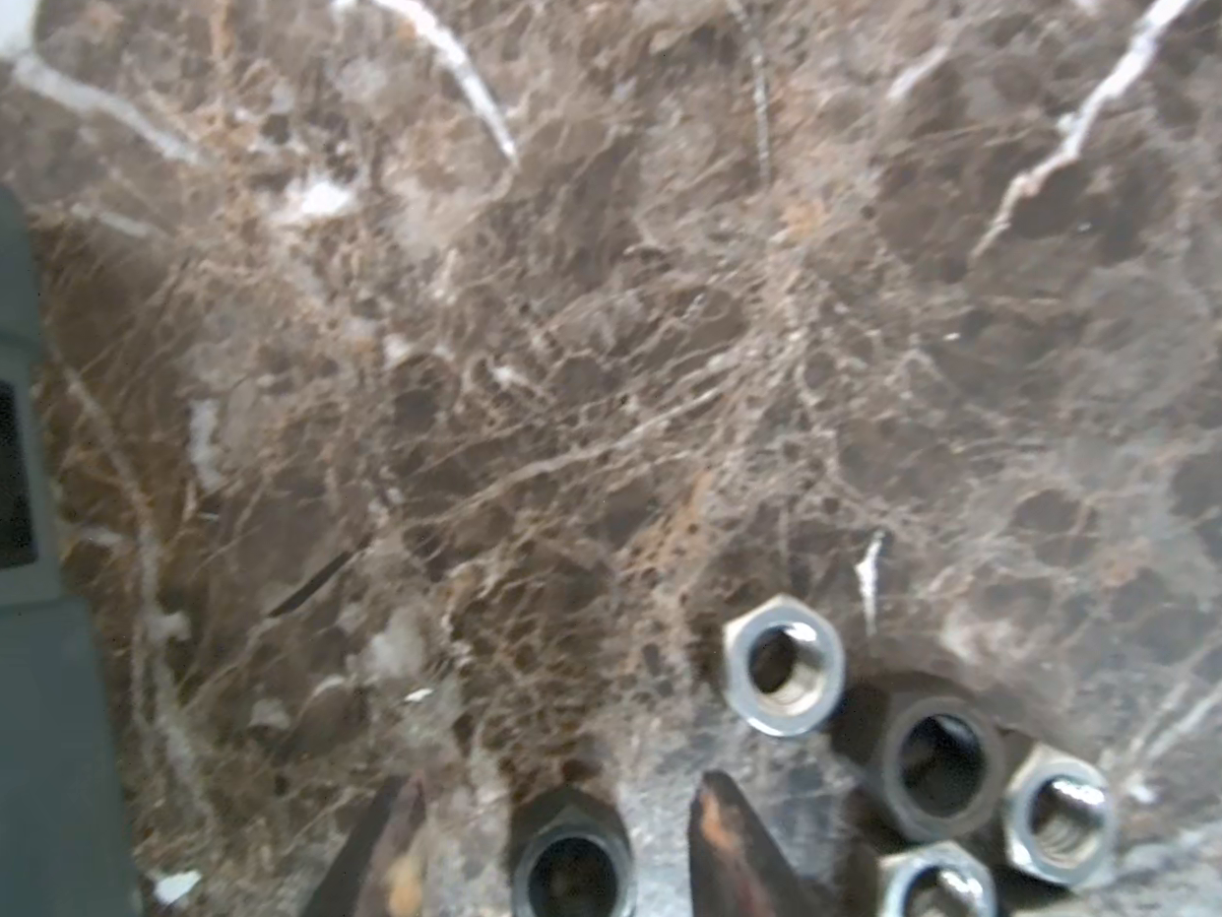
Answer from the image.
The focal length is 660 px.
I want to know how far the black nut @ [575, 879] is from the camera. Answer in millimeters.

115

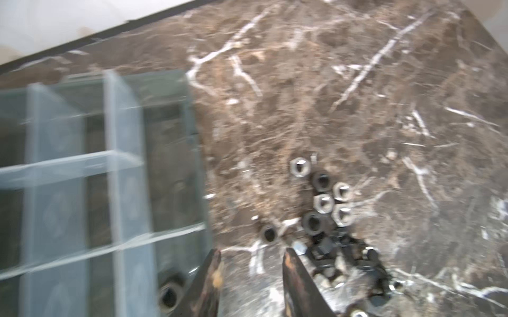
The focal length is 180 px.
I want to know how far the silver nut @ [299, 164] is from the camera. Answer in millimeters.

220

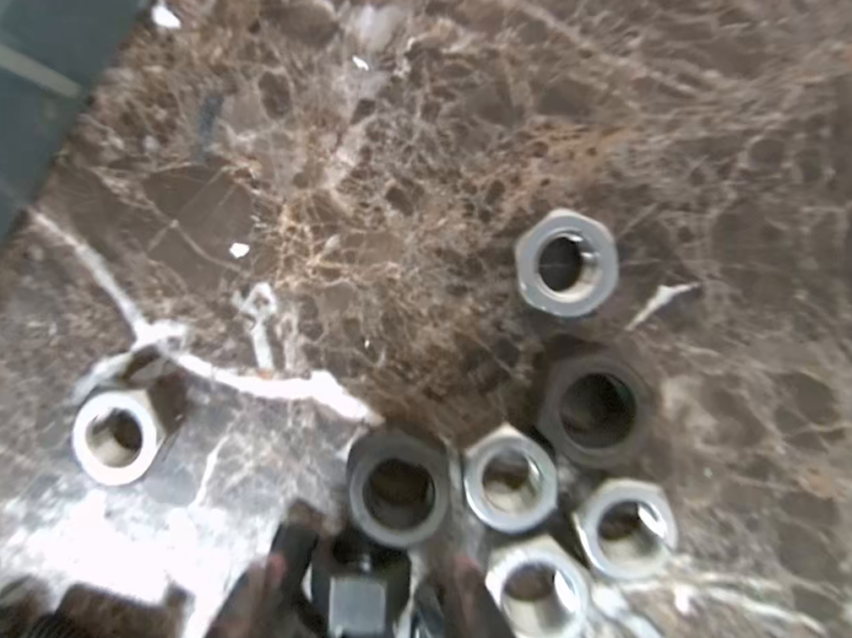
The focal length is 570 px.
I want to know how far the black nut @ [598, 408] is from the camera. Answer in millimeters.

130

